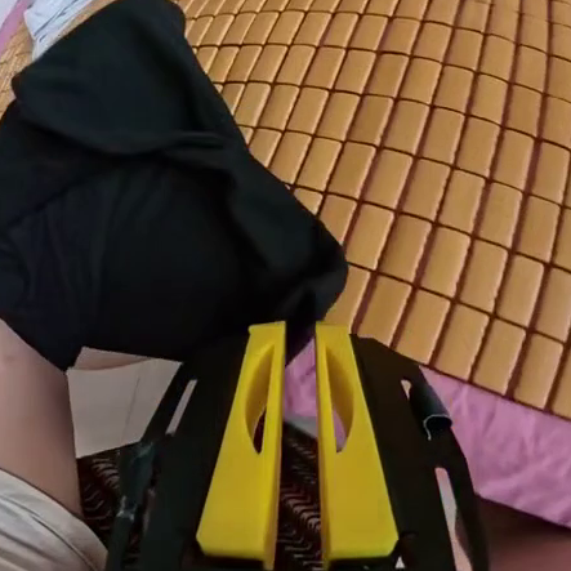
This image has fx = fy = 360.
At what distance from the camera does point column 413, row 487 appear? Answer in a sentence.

Along the camera's viewing axis, point column 413, row 487 is 2.4 in out.

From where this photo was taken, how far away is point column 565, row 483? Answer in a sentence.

The distance from the camera to point column 565, row 483 is 6.6 in.

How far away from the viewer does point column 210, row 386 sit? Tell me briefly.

Point column 210, row 386 sits 3.5 in from the camera.

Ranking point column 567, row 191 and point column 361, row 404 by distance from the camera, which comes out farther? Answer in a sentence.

Looking at point column 567, row 191 and point column 361, row 404, the one further back is point column 567, row 191.

